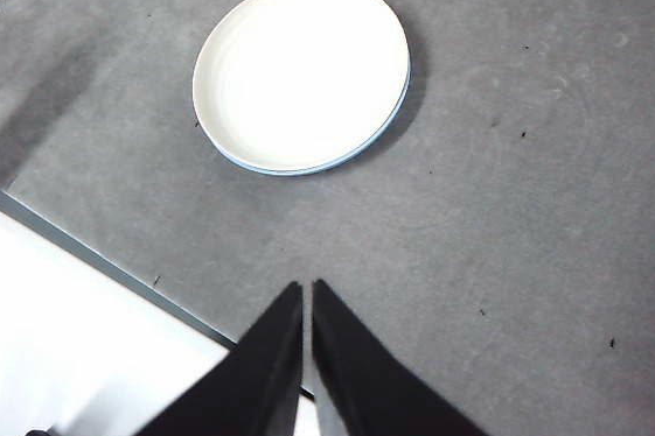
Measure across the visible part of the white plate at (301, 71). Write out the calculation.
Actual size ~ 19.9 cm
Opposite edges: (210, 137), (393, 15)
Size in the image = sqrt((393 - 210)**2 + (137 - 15)**2) = 220 px
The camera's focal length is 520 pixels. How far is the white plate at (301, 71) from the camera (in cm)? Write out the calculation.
Distance = focal length * actual size / size in the image = 520 * 19.9 / 220 = 47.0 cm
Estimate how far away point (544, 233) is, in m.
0.388
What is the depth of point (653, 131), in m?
0.400
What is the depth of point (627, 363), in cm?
34.0
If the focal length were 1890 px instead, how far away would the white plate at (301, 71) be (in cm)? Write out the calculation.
Distance = focal length * actual size / size in the image = 1890 * 19.9 / 220 = 171.0 cm
